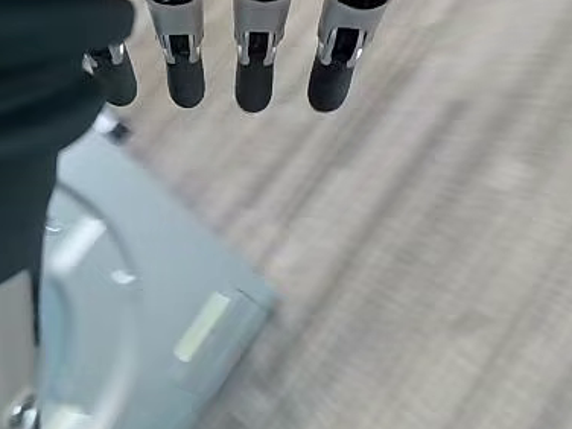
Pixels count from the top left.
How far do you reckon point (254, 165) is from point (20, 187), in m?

0.770 metres

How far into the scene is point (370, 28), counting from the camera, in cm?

14.2 centimetres

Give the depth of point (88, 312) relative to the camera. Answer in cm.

41.4 centimetres

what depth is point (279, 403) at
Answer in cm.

64.1 centimetres

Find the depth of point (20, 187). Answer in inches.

2.3 inches

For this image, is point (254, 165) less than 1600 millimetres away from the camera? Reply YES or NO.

YES

